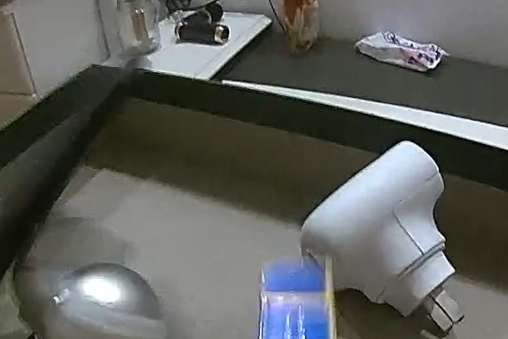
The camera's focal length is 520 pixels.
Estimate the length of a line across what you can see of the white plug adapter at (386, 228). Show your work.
Real size ~ 7.0 cm
Opposite edges: (346, 180), (460, 319)
Size in pixels = sqrt((460 - 346)**2 + (319 - 180)**2) = 180 px
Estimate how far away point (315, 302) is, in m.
0.117
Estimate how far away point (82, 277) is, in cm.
16.0
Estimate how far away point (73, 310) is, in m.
0.154
